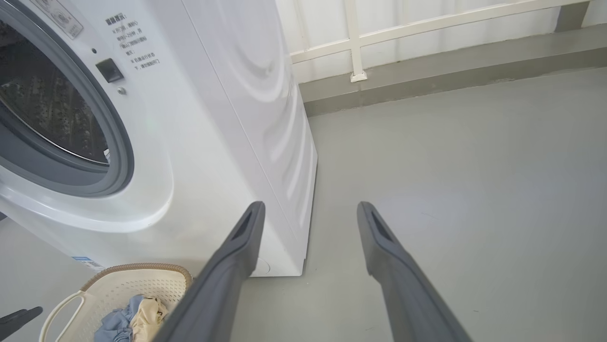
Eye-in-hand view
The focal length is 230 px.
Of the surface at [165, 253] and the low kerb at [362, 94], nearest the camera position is the surface at [165, 253].
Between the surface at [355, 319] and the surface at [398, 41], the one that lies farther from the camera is the surface at [398, 41].
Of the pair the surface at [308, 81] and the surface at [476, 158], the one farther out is the surface at [308, 81].
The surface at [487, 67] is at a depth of 77.5 centimeters.
